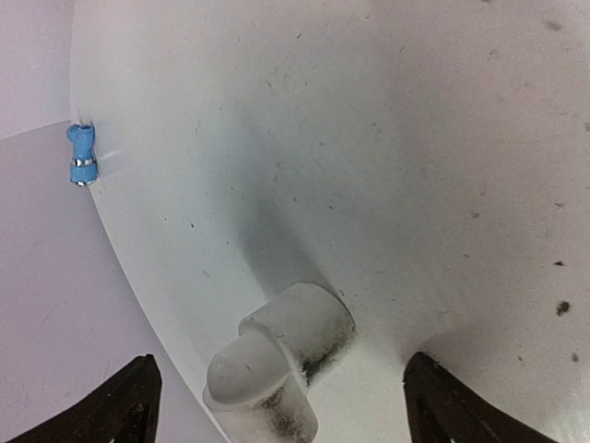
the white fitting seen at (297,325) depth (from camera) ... 10.2 centimeters
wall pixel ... (37,65)
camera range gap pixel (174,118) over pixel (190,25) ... 3.7 centimeters
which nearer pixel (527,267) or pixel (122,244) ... pixel (527,267)
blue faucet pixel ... (79,153)
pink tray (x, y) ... not found
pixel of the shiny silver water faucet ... not found
